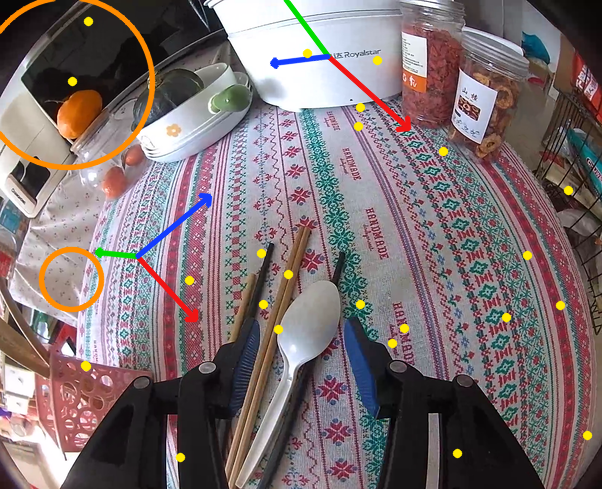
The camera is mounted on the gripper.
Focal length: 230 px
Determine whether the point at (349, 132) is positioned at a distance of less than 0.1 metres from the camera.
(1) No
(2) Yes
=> (1) No
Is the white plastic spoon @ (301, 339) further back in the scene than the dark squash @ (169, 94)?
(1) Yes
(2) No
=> (2) No
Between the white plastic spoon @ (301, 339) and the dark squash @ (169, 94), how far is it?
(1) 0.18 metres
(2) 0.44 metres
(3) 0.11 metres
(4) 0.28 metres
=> (4) 0.28 metres
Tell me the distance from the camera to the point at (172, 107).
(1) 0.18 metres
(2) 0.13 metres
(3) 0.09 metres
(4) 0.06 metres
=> (1) 0.18 metres
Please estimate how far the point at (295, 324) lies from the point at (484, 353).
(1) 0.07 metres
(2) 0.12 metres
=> (2) 0.12 metres
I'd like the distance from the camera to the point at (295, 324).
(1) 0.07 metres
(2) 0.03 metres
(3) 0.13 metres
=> (3) 0.13 metres
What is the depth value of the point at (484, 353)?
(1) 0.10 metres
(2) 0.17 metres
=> (1) 0.10 metres
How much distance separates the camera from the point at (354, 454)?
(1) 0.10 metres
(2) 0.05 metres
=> (1) 0.10 metres
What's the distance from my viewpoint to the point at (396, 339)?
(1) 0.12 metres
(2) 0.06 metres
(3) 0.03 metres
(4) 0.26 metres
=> (1) 0.12 metres
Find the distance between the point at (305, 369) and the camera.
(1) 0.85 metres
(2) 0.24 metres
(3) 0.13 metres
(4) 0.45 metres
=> (3) 0.13 metres
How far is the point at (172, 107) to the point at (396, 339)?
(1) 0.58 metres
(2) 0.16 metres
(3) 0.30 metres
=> (3) 0.30 metres
